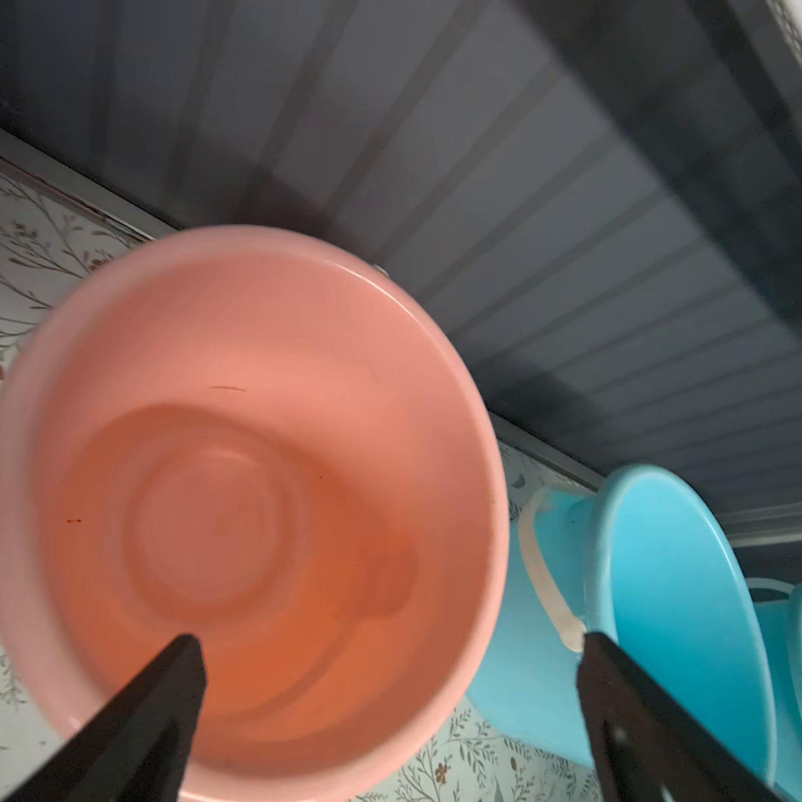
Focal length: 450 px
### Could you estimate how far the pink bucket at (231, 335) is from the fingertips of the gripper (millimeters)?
205 millimetres

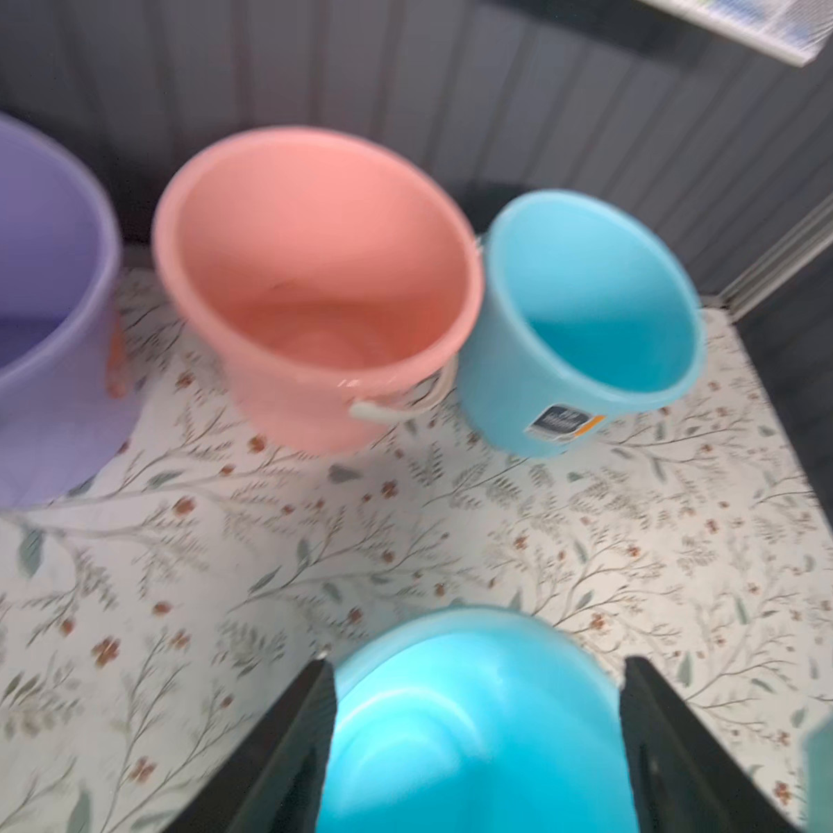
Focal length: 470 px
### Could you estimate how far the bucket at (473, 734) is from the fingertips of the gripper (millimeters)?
325 millimetres

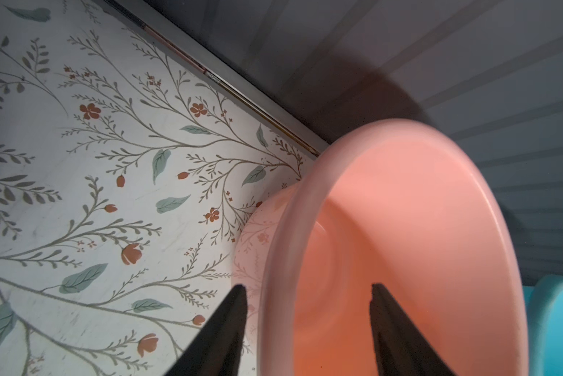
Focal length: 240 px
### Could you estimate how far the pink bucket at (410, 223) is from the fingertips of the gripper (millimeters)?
155 millimetres

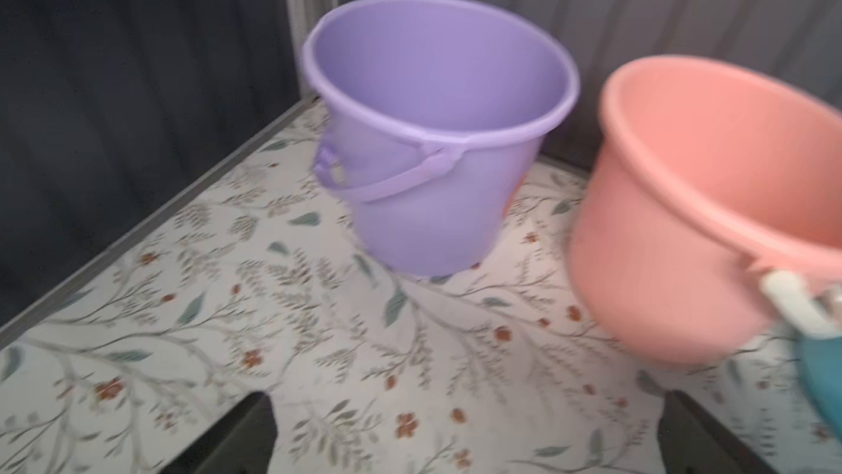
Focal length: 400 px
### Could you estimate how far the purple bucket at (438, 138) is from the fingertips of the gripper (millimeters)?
160 millimetres

